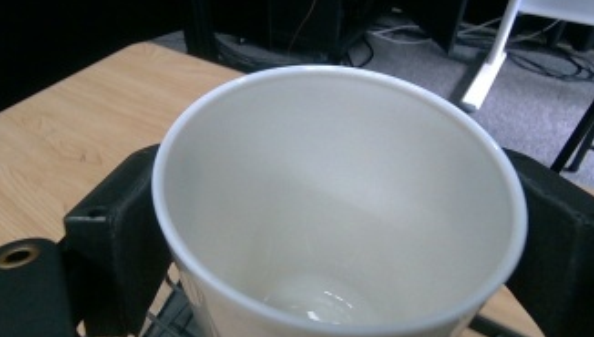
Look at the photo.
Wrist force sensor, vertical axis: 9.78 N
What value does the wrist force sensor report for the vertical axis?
The wrist force sensor reports 9.78 N for the vertical axis.
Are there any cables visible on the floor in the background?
Yes, there are.
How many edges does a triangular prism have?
Nine edges.
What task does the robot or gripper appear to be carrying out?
Grasping or holding a cup.
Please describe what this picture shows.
The picture shows a view down into a white cup positioned between two black gripper fingers, with a light wooden surface, a grey floor and some cables behind it.
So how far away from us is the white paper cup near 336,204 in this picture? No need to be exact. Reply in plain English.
Roughly 12 centimeters from the viewpoint.
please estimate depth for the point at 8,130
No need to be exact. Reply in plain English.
It's about 39 centimeters away.
